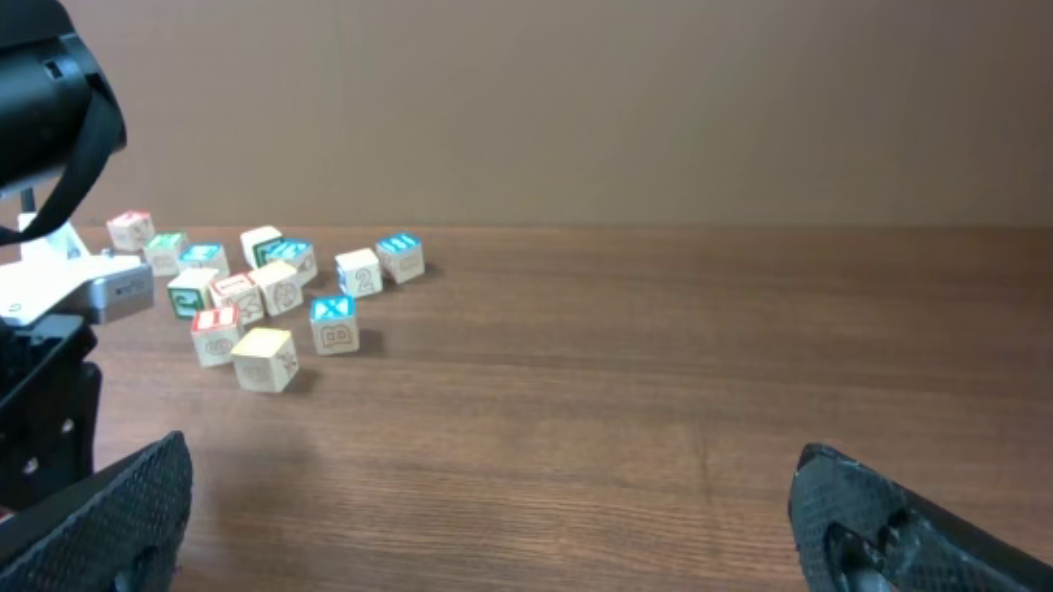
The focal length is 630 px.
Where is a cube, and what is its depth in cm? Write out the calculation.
Location: (264, 352)
Endpoints: (233, 359), (296, 359)
Size in pixels = 296 - 233 = 63 px
Actual size ≈ 3.9 cm
Distance from the camera = focal length × actual size / size in pixels = 630 × 3.9 / 63 = 39.0 cm
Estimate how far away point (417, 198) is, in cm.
63.5
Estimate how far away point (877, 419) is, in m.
0.354
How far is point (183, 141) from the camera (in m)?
0.640
